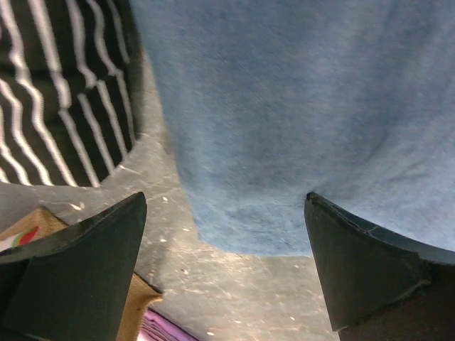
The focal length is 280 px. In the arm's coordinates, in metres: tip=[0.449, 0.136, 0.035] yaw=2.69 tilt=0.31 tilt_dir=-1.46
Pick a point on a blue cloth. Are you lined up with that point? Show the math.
Blue cloth: pixel (298, 121)
Where the gripper would land: (230, 178)
Gap right in the picture ≈ 0.033 m
Gap up in the picture ≈ 0.042 m
Picture right, in the arm's axes = (cos(yaw), sin(yaw)) = (cos(2.69), sin(2.69)) = (-0.900, 0.436)
Picture up, in the arm's axes = (-sin(yaw), cos(yaw)) = (-0.436, -0.900)
Move = gap right * picture right + gap up * picture up = 0.033 * (-0.900, 0.436) + 0.042 * (-0.436, -0.900) = (-0.048, -0.023) m
New position = tip + move = (0.449, 0.136) + (-0.048, -0.023) = (0.401, 0.113) m
Distance to move = sqrt((-0.048)^2 + (-0.023)^2) = 0.053 m
Lined up (within 0.02 m)? 0.053 >= 0.02, so no
